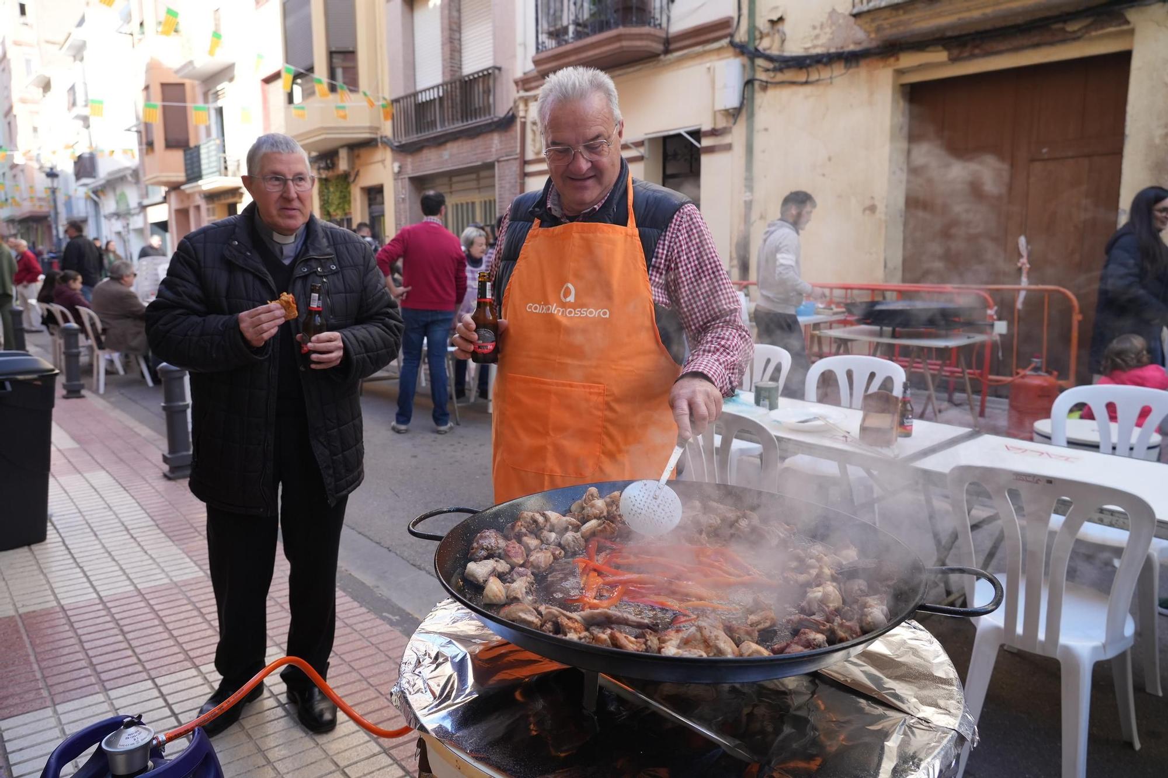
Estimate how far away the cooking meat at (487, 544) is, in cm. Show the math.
Edges: (471, 545), (505, 544)
Physical span ~ 8.5 cm
Span in pixels = sqrt((505 - 471)**2 + (545 - 544)**2) = 34 px
Focal length ~ 770 px
Distance from the camera = focal length * physical span / span in pixels = 770 * 8.5 / 34 = 192.5 cm
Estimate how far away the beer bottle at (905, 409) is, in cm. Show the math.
Edges: (906, 381), (900, 437)
Physical span ~ 29.6 cm
Span in pixels = sqrt((906 - 900)**2 + (437 - 381)**2) = 56 px
Distance from the camera = focal length * physical span / span in pixels = 770 * 29.6 / 56 = 407.0 cm
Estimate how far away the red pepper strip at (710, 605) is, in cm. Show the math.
Edges: (682, 605), (738, 607)
Physical span ~ 12.3 cm
Span in pixels = sqrt((738 - 682)**2 + (607 - 605)**2) = 56 px
Distance from the camera = focal length * physical span / span in pixels = 770 * 12.3 / 56 = 169.1 cm
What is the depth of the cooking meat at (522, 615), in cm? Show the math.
Edges: (500, 608), (541, 621)
Physical span ~ 8.7 cm
Span in pixels = sqrt((541 - 500)**2 + (621 - 608)**2) = 43 px
Distance from the camera = focal length * physical span / span in pixels = 770 * 8.7 / 43 = 155.8 cm
